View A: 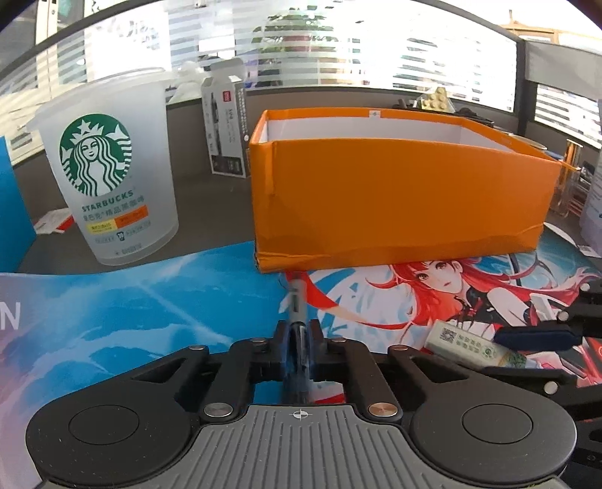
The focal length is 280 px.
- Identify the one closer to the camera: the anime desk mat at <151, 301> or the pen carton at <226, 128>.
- the anime desk mat
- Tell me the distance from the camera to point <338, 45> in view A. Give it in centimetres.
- 36.7 centimetres
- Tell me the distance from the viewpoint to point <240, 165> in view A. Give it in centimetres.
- 39.5 centimetres
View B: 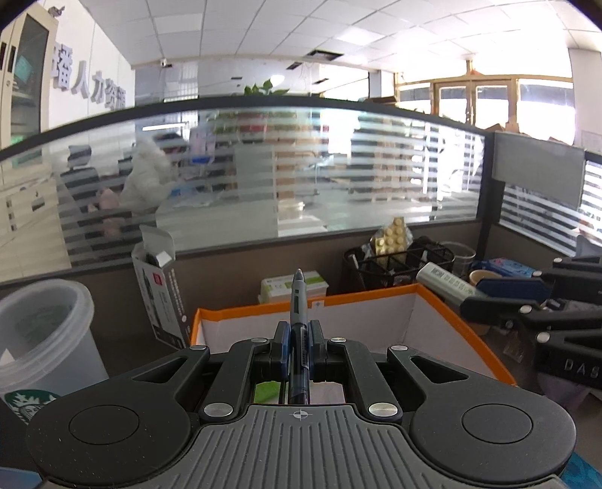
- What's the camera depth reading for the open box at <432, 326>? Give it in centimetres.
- 32.3 centimetres
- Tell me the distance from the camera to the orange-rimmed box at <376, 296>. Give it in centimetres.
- 33.9 centimetres
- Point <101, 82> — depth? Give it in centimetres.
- 201.3 centimetres
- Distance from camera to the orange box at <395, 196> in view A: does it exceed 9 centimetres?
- yes
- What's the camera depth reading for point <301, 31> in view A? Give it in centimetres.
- 34.3 centimetres
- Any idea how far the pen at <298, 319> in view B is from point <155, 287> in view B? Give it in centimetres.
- 27.7 centimetres
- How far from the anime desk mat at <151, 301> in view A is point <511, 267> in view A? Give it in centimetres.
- 31.8 centimetres
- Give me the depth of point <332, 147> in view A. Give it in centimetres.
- 15.6 centimetres
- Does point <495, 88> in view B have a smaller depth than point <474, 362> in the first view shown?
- no
